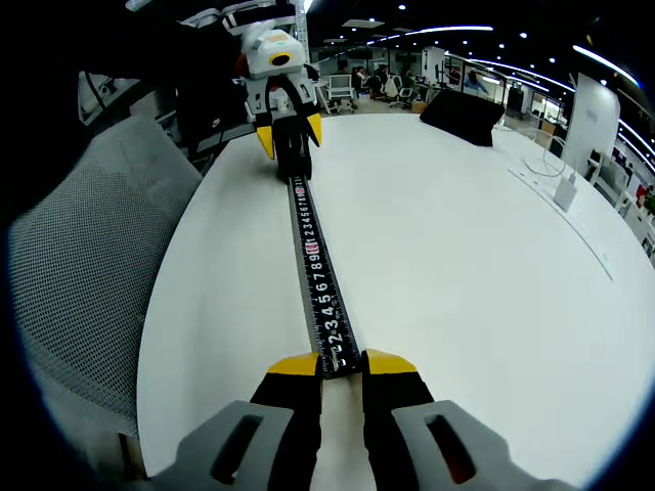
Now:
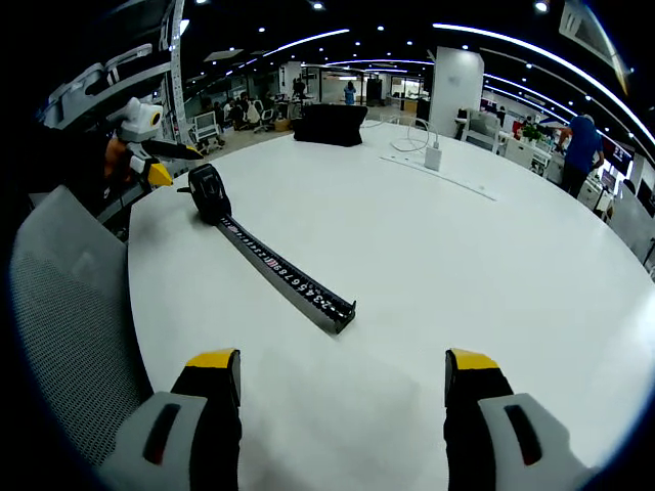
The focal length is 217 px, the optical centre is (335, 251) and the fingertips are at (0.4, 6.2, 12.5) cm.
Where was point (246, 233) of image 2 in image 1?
[310, 201]
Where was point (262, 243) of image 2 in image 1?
[317, 219]
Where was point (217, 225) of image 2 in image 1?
[287, 182]
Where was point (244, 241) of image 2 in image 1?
[300, 210]
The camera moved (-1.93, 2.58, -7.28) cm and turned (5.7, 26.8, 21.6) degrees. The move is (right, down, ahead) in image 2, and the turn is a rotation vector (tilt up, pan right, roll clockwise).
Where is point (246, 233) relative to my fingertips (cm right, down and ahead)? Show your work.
Same point in image 1: (310, 201)
Lens distortion: too large to triangulate
Depth by eye ≈ 26.3 cm
Right of the camera ≈ -11.5 cm
Down from the camera ≈ -2.3 cm
Offset = (right, down, depth) − fingertips = (-11.5, -2.3, 26.3) − (0.4, 6.2, 12.5) = (-11.9, -8.5, 13.8) cm
If I closed now, would that point be between the fingertips? no
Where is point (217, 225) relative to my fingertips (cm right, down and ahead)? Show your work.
Same point in image 1: (287, 182)
Lens distortion: too large to triangulate
Depth by eye ≈ 29.1 cm
Right of the camera ≈ -17.8 cm
Down from the camera ≈ -3.9 cm
Offset = (right, down, depth) − fingertips = (-17.8, -3.9, 29.1) − (0.4, 6.2, 12.5) = (-18.2, -10.1, 16.6) cm
If I closed now, would that point be between the fingertips? no
